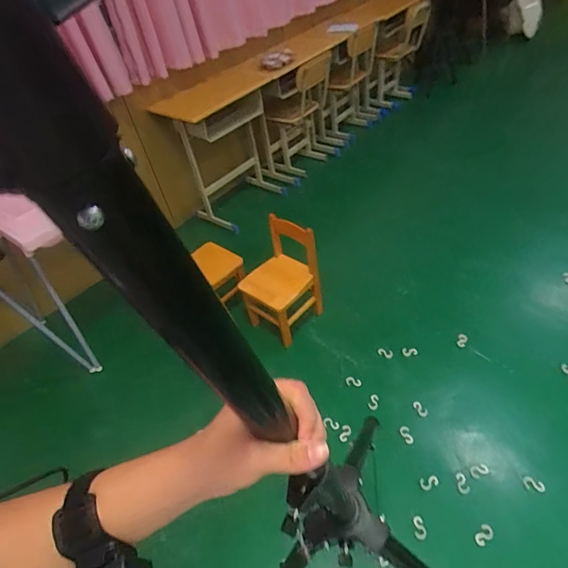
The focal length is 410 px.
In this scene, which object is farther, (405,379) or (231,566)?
(405,379)

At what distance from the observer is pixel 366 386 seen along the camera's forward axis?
5.595ft

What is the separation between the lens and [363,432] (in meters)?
0.964

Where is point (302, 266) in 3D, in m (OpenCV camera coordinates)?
(0.083, -0.076, 1.824)

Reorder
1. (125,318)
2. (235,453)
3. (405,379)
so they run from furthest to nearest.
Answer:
1. (125,318)
2. (405,379)
3. (235,453)

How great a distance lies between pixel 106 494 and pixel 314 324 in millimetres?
1883

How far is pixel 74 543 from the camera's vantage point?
12.44 inches

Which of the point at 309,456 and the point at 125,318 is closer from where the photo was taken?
the point at 309,456

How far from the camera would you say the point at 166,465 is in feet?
1.058

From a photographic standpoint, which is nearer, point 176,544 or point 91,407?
point 176,544

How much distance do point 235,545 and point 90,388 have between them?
1231mm

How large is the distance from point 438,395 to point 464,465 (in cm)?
27.2

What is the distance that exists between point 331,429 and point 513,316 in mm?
1073

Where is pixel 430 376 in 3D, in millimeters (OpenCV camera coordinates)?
(598, 378, 1669)

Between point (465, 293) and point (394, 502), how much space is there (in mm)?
1104

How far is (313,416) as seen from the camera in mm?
323

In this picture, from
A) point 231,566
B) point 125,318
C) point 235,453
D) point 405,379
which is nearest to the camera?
point 235,453

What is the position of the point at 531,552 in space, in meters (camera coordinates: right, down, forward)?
(0.750, 0.813, 1.236)

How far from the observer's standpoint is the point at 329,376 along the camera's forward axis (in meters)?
1.751

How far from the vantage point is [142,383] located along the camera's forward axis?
6.871ft

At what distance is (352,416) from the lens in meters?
1.646

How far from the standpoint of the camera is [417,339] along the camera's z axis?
83.14 inches

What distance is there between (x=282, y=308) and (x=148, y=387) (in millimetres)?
891
